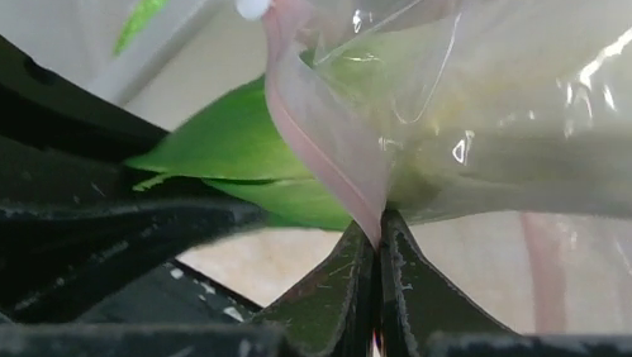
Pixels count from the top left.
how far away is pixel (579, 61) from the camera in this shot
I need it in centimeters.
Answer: Roughly 22.6 centimeters from the viewpoint.
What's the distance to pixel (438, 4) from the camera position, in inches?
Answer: 9.9 inches.
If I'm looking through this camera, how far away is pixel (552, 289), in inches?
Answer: Approximately 10.0 inches.
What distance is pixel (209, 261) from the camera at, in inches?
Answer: Roughly 15.5 inches.
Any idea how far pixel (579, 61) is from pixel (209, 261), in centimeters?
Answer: They're about 27.3 centimeters apart.
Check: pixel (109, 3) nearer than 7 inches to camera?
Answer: No
